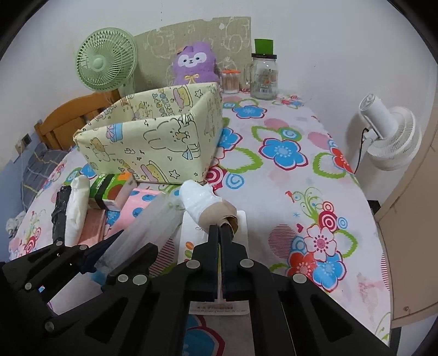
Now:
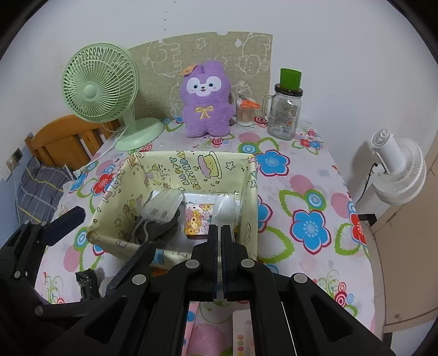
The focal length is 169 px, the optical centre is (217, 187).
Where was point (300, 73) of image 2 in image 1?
[272, 41]
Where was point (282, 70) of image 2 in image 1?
[256, 40]
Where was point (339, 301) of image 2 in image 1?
[327, 223]
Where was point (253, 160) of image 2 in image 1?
[215, 84]
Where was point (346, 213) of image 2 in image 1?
[326, 146]
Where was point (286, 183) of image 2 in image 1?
[260, 122]
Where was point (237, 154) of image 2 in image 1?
[204, 84]
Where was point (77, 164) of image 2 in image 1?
hidden
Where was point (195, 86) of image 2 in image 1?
[184, 60]
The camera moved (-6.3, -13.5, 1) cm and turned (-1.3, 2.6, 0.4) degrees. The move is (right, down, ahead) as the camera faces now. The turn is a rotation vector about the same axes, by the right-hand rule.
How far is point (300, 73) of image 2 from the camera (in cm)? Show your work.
In image 1: (272, 41)
Lens distortion: too large to triangulate
Depth by eye ≈ 28.8 cm
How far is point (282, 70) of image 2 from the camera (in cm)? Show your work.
In image 1: (256, 40)
Lens distortion: too large to triangulate
Depth by eye ≈ 30.0 cm
